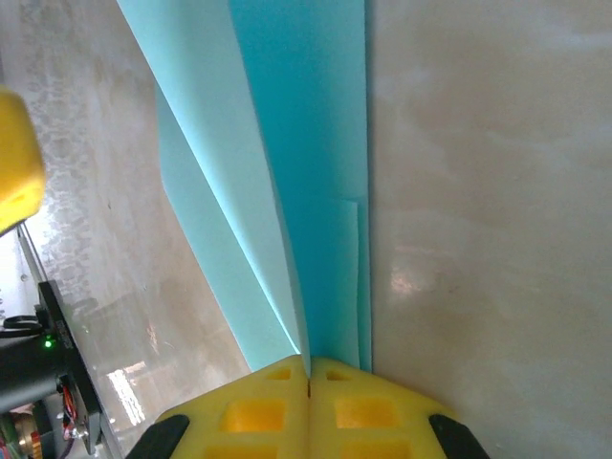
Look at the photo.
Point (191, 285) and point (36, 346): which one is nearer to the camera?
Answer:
Point (191, 285)
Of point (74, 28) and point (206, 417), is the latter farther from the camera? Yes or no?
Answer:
No
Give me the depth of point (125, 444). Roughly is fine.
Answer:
Approximately 0.27 m
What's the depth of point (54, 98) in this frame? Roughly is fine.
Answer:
Approximately 0.27 m
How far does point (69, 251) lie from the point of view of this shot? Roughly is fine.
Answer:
Approximately 0.31 m
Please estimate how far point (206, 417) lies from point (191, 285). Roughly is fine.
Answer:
Approximately 0.09 m
